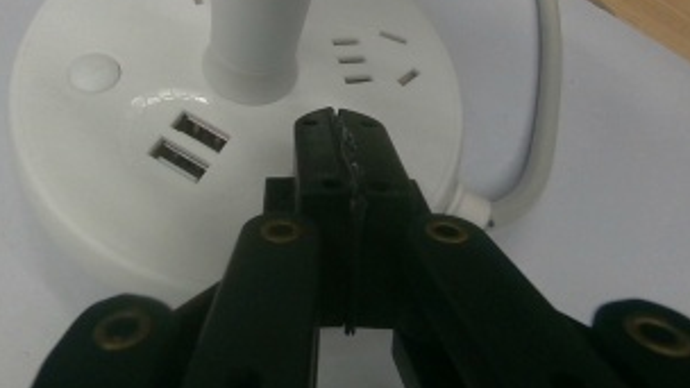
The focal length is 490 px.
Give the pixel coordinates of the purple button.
I can't answer that: there isn't a purple button in the photo.
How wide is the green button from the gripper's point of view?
I can't find the green button in this picture.
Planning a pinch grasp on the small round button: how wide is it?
1.2 cm, roughly.
